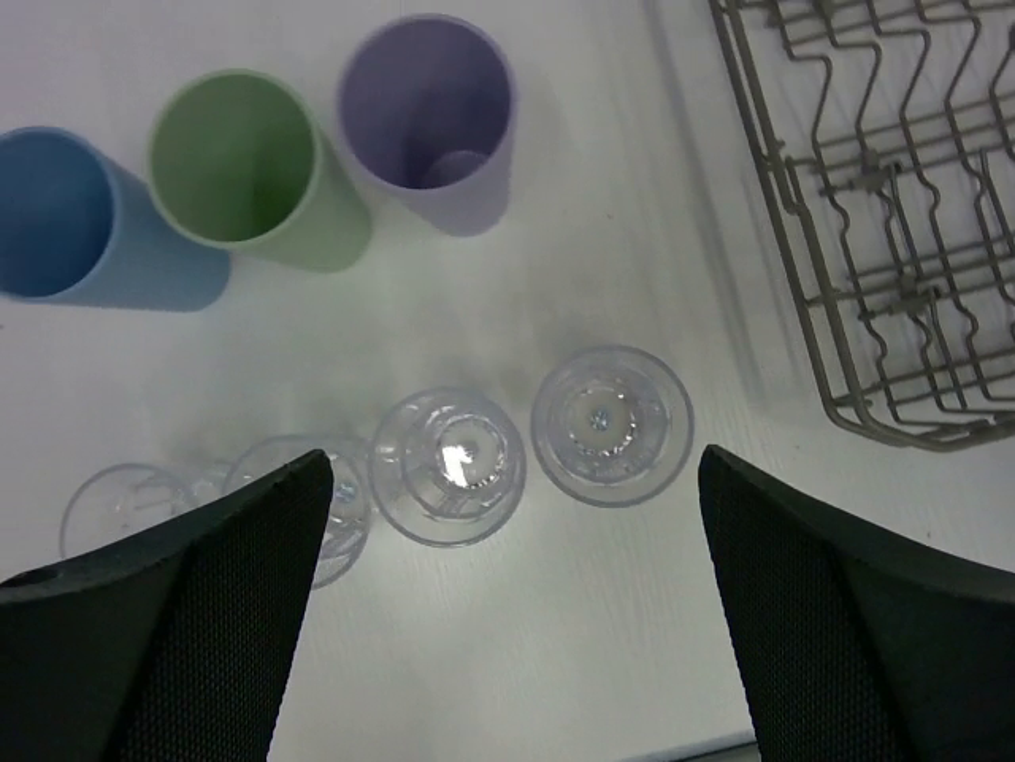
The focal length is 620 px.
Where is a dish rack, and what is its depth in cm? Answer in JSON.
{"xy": [876, 103], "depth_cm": 40.0}
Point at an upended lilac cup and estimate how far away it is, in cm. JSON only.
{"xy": [428, 102], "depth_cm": 34.6}
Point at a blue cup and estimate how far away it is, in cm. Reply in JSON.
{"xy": [86, 238], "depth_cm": 37.1}
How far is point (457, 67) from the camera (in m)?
0.32
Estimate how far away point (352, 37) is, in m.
0.42
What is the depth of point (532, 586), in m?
0.41
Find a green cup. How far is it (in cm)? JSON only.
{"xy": [248, 178], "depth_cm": 36.2}
